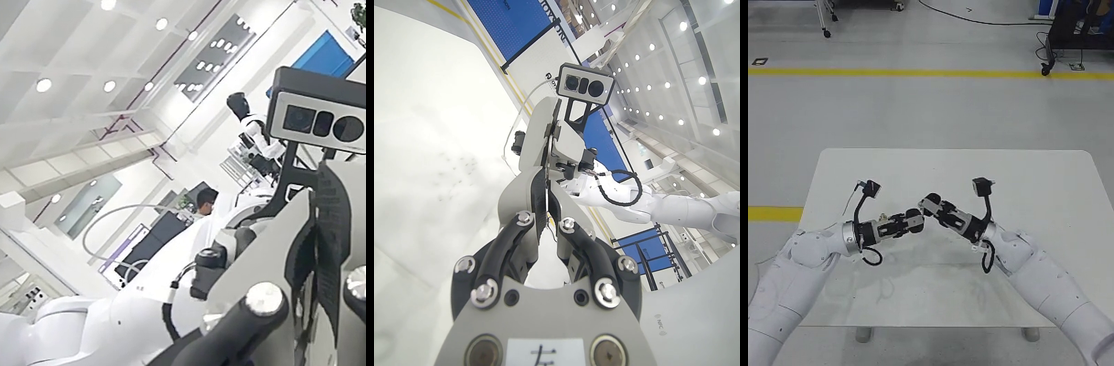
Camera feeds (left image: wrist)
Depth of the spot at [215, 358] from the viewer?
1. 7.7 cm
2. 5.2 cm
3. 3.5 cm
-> 1
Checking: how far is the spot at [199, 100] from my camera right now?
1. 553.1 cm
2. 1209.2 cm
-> 1
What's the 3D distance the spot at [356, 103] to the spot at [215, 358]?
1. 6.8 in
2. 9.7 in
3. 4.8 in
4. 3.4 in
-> 1
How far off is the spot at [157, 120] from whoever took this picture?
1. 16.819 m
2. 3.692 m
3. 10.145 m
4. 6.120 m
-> 4
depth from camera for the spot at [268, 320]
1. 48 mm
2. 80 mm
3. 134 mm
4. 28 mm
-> 2
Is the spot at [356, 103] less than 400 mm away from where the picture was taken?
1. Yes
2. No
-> 1
